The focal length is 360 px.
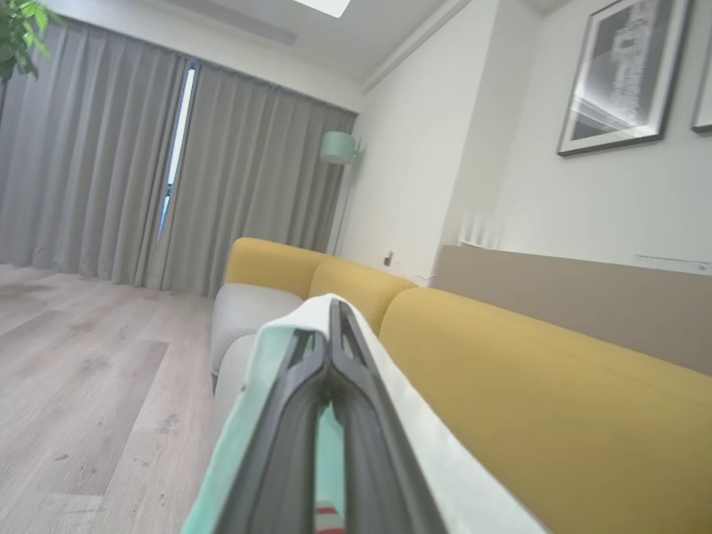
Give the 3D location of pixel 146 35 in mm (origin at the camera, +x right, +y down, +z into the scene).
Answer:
(-1693, -1886, 2808)

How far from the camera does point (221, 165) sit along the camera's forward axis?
318.6 centimetres

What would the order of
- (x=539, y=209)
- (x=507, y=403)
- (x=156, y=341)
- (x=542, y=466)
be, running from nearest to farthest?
(x=542, y=466)
(x=507, y=403)
(x=539, y=209)
(x=156, y=341)

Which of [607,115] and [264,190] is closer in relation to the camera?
[607,115]

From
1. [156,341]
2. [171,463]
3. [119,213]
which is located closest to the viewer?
[171,463]

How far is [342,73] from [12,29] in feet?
7.984

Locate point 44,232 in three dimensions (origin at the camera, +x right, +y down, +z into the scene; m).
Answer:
(-2.548, -0.290, 2.718)

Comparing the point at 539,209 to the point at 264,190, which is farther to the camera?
the point at 264,190

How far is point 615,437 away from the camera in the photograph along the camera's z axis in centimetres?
64.6

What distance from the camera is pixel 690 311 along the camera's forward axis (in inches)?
33.47

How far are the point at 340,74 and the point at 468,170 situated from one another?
7.153 ft

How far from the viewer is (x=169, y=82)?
9.715ft

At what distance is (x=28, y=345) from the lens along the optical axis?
1.437 meters

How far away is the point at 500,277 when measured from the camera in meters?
1.421

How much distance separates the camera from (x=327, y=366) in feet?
0.253

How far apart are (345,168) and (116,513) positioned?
10.724 ft

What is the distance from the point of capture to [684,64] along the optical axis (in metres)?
1.228

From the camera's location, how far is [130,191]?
2.913 metres

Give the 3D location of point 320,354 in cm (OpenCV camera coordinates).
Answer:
(-0.8, 1.9, 7.8)

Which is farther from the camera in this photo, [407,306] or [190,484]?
[407,306]

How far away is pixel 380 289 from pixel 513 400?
0.868 m

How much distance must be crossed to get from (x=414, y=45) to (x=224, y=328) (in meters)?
2.301

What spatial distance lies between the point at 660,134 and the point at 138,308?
2881mm
